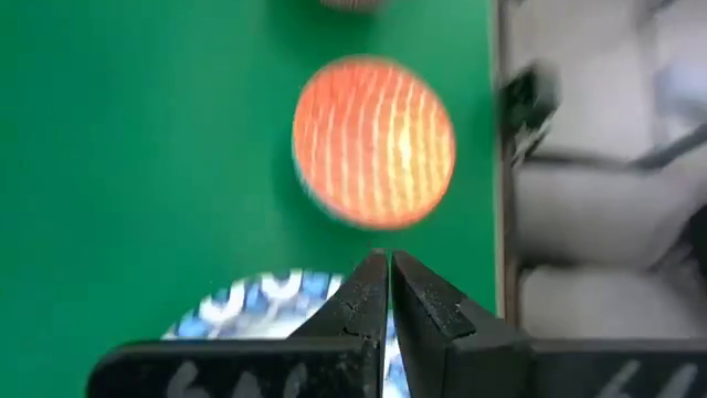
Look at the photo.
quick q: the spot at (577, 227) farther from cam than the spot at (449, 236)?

Yes.

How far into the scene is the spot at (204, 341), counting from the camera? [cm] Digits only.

3.6

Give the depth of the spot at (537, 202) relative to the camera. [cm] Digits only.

67.2

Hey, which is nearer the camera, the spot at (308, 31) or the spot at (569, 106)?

spot at (308, 31)

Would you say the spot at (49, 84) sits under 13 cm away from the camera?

No.

